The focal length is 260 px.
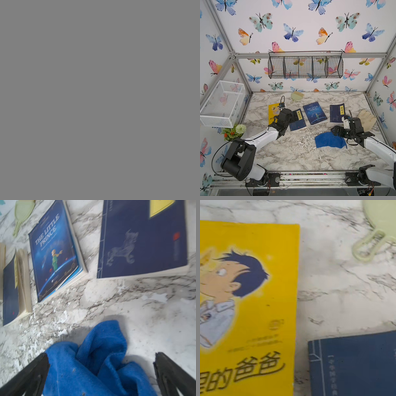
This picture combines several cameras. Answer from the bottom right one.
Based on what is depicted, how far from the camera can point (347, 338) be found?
0.790 ft

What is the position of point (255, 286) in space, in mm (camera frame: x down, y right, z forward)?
(-9, -32, 257)

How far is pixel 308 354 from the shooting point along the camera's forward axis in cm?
23.8

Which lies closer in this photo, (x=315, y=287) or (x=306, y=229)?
(x=315, y=287)

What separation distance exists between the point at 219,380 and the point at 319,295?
0.367 ft

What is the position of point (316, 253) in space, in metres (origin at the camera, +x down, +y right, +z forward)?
(-0.047, 0.022, 0.310)

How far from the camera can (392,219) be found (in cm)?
33.2

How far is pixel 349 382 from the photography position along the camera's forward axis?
0.724 feet

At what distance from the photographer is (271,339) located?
22.9cm

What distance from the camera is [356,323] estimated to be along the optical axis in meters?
0.265

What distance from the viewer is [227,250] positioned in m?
0.279

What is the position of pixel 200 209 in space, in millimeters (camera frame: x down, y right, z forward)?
(-85, -91, 340)

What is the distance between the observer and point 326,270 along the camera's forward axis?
299 mm

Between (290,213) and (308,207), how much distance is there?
0.082ft

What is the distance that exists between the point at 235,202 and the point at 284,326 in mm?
175

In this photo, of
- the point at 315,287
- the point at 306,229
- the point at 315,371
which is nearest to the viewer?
the point at 315,371

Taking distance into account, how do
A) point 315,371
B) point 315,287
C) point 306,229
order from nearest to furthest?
point 315,371 < point 315,287 < point 306,229

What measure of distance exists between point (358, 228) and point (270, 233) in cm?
11.0

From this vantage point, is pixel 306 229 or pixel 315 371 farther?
pixel 306 229

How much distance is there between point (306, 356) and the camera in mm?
249

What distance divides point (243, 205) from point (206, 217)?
0.126 ft

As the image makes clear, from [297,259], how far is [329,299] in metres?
0.048
